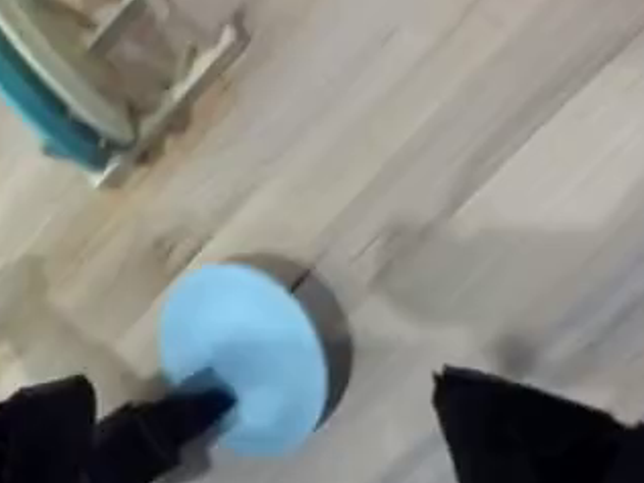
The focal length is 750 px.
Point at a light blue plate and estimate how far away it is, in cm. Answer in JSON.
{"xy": [239, 335], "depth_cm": 42.7}
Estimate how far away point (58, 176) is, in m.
0.486
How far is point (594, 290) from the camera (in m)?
0.370
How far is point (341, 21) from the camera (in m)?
0.410
